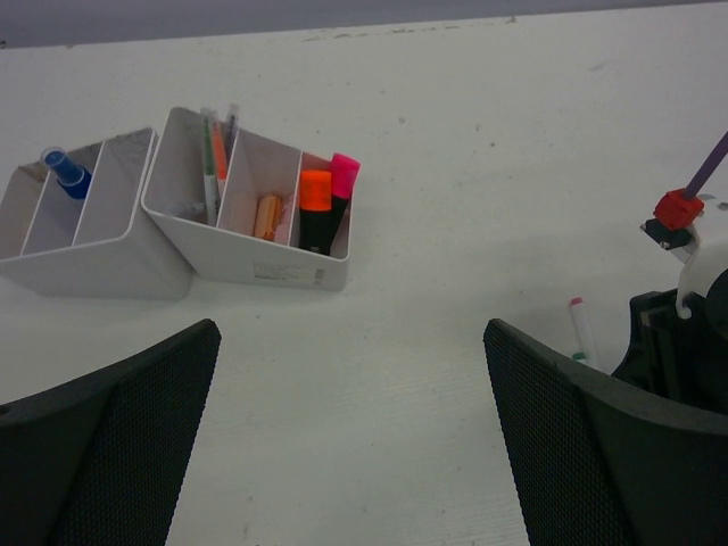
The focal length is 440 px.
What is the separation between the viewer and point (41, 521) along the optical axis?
71mm

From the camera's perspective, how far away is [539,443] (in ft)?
0.348

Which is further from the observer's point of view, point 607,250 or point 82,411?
point 607,250

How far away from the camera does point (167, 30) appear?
56.1cm

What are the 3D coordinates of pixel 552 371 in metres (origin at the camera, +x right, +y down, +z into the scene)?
(0.041, 0.022, 0.100)

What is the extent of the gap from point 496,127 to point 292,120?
23.8cm

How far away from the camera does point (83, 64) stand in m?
0.519

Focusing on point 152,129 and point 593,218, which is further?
point 593,218

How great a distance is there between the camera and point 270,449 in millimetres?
373

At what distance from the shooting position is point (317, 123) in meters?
0.506

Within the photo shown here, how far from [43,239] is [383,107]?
0.367 metres

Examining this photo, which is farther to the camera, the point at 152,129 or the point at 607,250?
the point at 607,250

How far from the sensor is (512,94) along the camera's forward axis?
1.778 ft

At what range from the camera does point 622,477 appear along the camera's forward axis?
0.245 feet

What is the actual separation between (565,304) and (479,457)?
0.571ft

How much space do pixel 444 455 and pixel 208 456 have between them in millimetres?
199

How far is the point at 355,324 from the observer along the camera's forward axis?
419 millimetres

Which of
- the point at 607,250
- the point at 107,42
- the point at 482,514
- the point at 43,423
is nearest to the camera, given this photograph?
the point at 43,423

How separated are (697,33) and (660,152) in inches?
9.05

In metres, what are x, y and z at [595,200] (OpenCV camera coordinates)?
(0.249, -0.084, 0.490)

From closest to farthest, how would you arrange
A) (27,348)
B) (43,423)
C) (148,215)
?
(43,423) < (148,215) < (27,348)

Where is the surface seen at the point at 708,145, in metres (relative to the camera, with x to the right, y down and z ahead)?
(0.408, -0.159, 0.531)

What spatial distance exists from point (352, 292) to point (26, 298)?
303 mm
